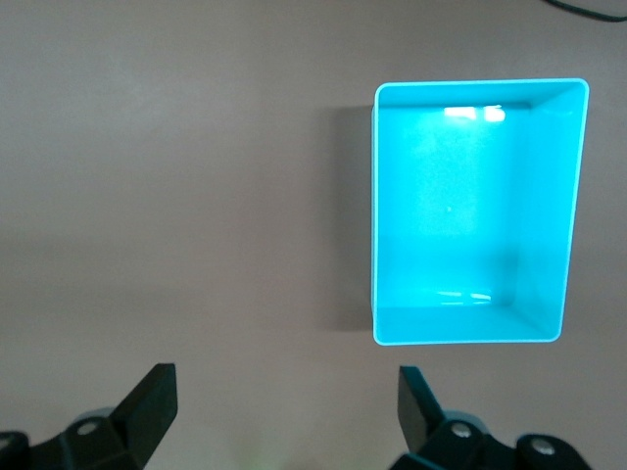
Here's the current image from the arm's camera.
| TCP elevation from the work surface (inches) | 16 |
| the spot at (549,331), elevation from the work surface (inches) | 4 |
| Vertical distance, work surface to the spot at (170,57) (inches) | 0 |
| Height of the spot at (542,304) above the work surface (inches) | 3 |
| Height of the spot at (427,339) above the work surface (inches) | 4 |
